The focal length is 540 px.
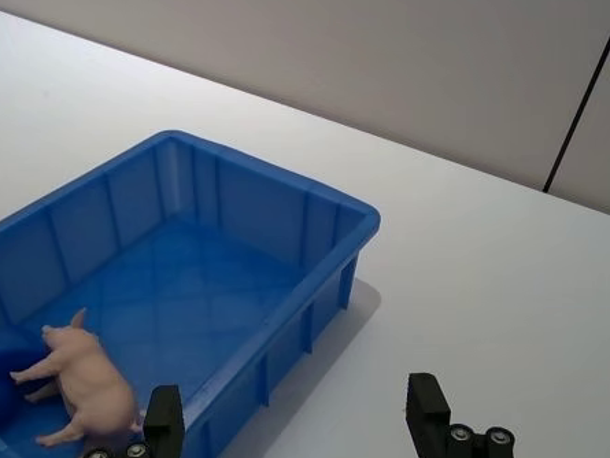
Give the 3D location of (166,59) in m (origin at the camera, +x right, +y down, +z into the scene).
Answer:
(-0.173, -0.210, 0.675)

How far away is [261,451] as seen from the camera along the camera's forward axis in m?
0.28

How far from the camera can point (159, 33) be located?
66.1 centimetres

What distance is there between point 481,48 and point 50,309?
1.333 ft

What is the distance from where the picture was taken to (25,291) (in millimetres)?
324

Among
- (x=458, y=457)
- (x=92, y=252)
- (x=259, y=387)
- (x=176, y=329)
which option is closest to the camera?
(x=458, y=457)

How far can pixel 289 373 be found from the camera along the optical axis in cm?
32.1

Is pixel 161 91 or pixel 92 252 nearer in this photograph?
pixel 92 252

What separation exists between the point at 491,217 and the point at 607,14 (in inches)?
6.77

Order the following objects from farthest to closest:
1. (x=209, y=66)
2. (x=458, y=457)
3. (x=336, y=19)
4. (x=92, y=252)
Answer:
1. (x=209, y=66)
2. (x=336, y=19)
3. (x=92, y=252)
4. (x=458, y=457)

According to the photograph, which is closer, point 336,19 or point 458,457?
point 458,457

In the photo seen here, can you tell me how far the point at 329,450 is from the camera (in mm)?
284

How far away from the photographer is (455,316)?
0.37 meters

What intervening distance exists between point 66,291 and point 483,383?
0.28m

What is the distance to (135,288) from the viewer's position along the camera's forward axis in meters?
0.36

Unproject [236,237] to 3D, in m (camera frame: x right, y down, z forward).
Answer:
(-0.052, 0.007, 0.411)

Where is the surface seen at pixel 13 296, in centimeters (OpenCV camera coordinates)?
(-17.8, 4.1, 31.7)

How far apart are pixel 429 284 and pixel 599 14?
0.800ft

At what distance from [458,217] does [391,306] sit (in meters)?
0.13

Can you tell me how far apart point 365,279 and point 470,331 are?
0.08 meters

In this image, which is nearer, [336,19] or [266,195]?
[266,195]

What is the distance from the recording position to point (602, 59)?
442mm

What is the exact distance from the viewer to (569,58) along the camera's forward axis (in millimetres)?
451
